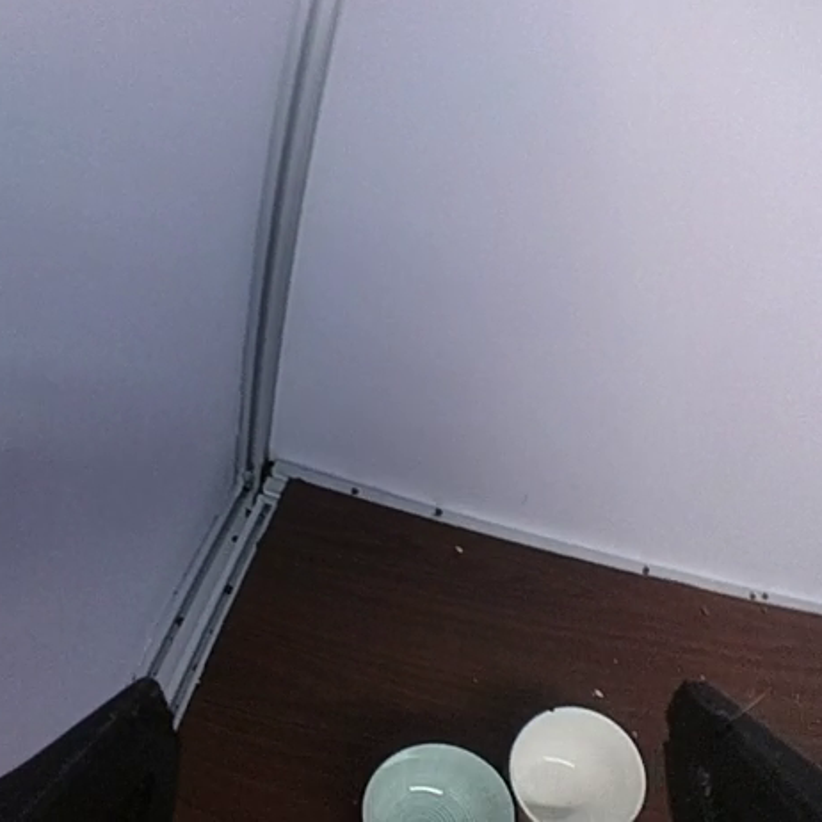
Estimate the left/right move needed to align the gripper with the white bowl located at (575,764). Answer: 129 mm right.
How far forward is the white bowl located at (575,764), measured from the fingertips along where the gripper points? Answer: 209 mm.
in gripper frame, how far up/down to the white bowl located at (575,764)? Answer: 356 mm down.
